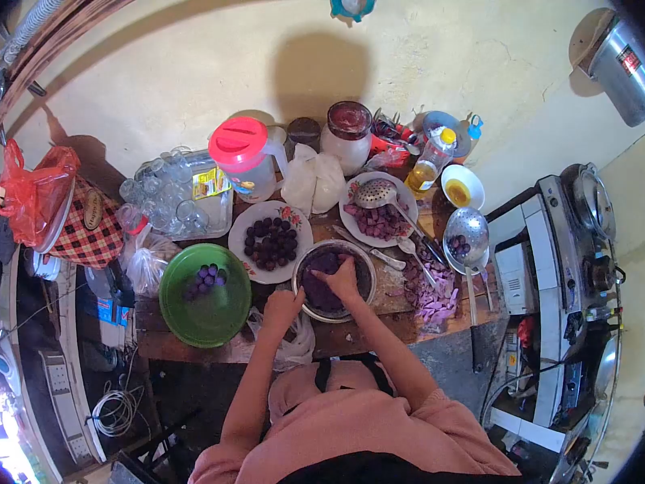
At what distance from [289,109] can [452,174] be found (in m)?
0.505

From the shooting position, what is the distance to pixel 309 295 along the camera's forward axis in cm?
54.7

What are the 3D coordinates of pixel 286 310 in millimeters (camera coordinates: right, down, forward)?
(-67, 131, 458)

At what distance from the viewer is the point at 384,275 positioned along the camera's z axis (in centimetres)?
60.2

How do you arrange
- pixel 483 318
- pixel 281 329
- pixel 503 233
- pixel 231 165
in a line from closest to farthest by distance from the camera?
1. pixel 281 329
2. pixel 231 165
3. pixel 483 318
4. pixel 503 233

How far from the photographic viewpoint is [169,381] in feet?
3.401

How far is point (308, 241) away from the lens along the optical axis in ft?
1.971

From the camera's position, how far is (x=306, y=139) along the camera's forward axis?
0.603 metres

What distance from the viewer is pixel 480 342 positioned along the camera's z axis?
128.8 cm

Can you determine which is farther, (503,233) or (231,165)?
(503,233)

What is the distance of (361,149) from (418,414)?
1.954 feet

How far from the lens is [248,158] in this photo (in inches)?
18.52

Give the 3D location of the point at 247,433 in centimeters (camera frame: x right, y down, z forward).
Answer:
(-12.1, 31.5, 30.5)

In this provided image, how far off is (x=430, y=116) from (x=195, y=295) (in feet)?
2.571

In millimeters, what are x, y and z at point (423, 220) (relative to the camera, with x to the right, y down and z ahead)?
(286, -59, 659)

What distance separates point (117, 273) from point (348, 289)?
75.4cm

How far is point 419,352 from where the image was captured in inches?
50.04

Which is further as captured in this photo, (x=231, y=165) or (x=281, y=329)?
(x=231, y=165)

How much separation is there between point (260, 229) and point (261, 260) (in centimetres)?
8.2

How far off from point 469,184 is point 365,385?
0.639 m

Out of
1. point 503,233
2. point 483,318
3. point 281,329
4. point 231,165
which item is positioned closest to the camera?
point 281,329

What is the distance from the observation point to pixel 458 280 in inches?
24.36
